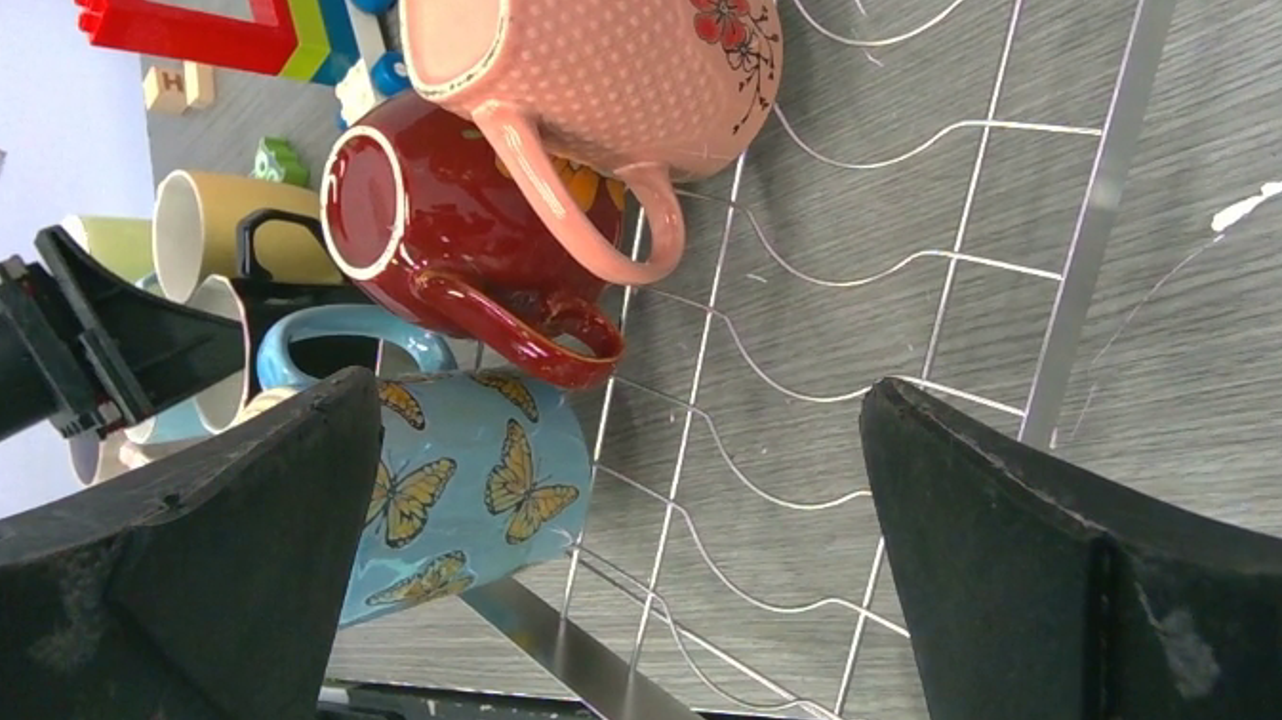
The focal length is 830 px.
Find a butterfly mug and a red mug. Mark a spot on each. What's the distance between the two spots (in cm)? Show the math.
Butterfly mug: at (480, 496), depth ~ 29.2 cm
Red mug: at (440, 242), depth ~ 28.4 cm
Difference across the image ~ 9.0 cm
Depth difference = 29.2 - 28.4 = 0.8 cm
Straight-line distance = sqrt(difference across the image**2 + depth difference**2) = sqrt(9.0**2 + 0.8**2) = 9.0 cm
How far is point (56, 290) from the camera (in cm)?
38.5
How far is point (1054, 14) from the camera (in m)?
0.26
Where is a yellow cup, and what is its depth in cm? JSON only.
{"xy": [204, 200], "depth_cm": 47.1}
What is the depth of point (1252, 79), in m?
0.23
